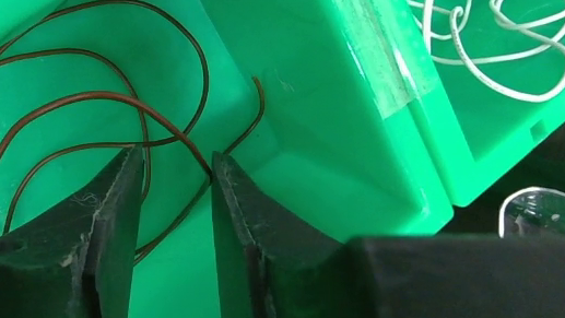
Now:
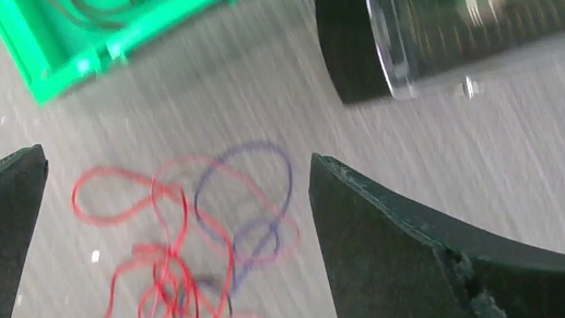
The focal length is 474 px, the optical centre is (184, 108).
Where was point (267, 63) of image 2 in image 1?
hidden
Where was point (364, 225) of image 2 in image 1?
on the gripper
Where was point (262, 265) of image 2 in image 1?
out of view
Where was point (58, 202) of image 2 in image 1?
out of view
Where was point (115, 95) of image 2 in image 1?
out of view
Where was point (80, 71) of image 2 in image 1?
out of view
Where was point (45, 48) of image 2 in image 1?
out of view
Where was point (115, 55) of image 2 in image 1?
out of view
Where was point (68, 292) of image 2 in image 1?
out of view
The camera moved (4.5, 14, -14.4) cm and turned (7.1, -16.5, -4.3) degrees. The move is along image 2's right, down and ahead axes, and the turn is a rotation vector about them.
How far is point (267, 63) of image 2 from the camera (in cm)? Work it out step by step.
Same point in image 1: hidden, so can't triangulate
Depth by eye ≈ 32.8 cm
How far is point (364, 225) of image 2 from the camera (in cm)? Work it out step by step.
Same point in image 1: it moves with the camera, so can't triangulate
Depth by eye ≈ 10.5 cm
